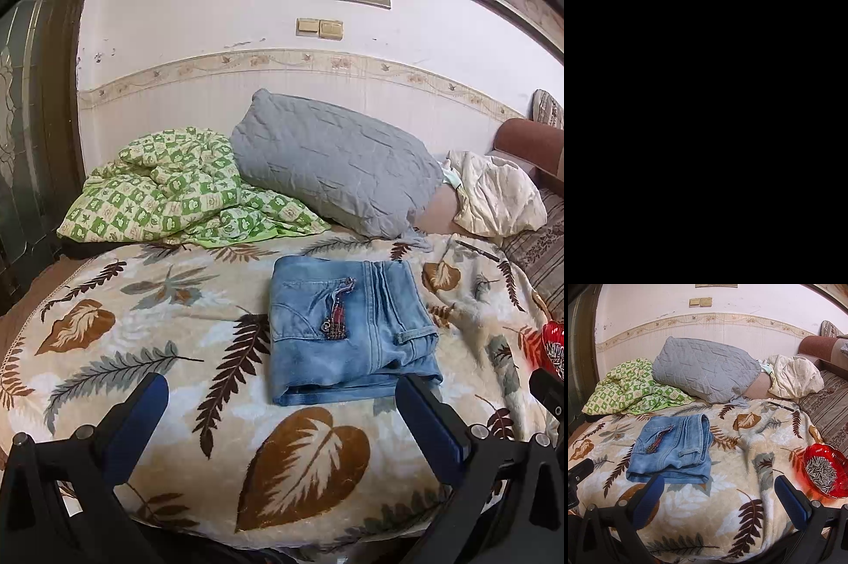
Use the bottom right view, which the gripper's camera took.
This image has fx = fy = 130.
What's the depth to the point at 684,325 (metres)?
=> ~0.809 metres
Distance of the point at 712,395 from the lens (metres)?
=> ~0.617 metres
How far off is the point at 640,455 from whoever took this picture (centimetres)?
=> ~29.0 centimetres
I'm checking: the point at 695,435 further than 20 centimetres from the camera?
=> yes
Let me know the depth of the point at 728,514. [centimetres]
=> ~21.8 centimetres
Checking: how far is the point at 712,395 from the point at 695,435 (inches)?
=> ~13.0 inches
